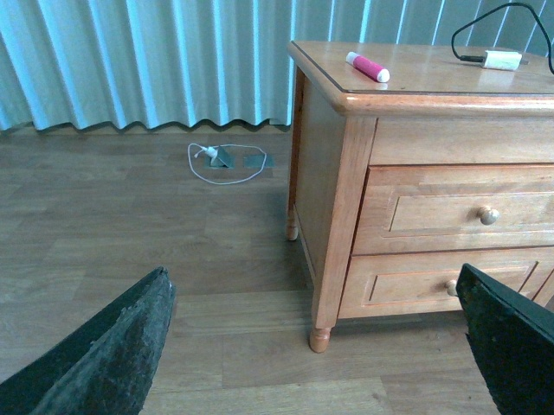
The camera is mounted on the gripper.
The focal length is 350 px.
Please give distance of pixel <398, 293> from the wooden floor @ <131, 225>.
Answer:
77 centimetres
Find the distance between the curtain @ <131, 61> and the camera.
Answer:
141 centimetres
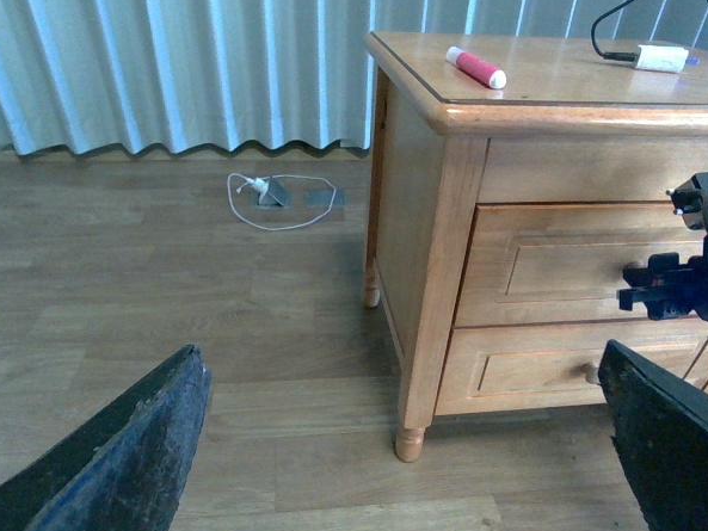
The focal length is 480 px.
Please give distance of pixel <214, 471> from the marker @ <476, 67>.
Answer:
60 centimetres
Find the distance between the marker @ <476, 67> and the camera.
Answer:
45 centimetres
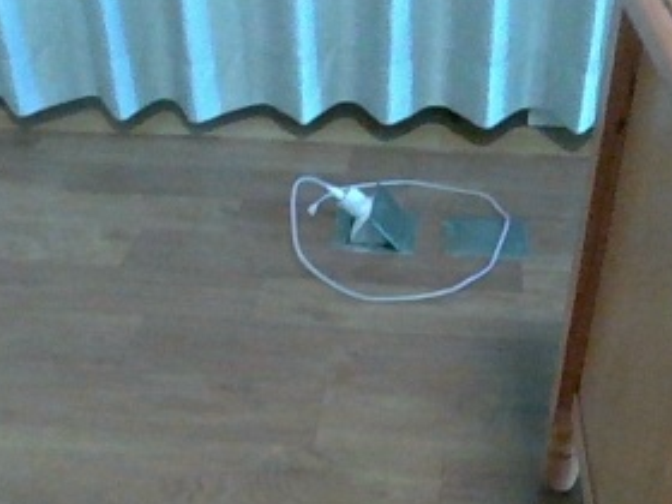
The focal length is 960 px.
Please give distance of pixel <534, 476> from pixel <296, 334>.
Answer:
36 centimetres
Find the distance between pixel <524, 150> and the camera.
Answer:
163 centimetres
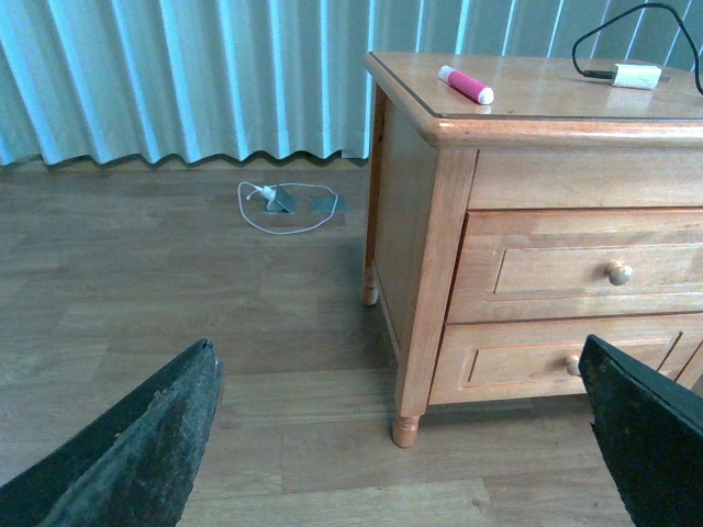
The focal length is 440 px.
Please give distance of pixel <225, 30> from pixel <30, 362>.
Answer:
106 centimetres
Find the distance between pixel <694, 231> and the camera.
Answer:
48 centimetres
